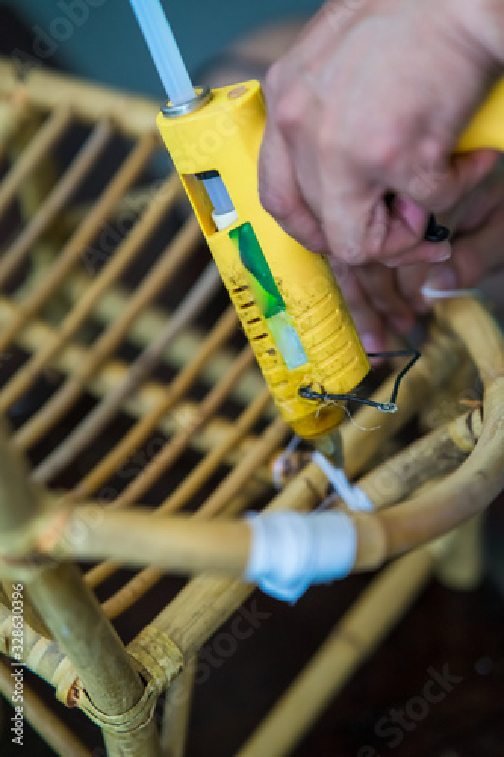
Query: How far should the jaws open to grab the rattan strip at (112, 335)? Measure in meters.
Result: 0.011 m
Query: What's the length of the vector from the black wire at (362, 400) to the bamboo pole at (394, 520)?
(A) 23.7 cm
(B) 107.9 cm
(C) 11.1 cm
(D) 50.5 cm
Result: (C) 11.1 cm
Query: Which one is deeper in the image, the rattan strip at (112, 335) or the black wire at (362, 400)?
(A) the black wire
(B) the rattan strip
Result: (B) the rattan strip
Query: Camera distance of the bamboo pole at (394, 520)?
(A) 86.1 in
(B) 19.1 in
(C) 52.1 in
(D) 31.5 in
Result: (B) 19.1 in
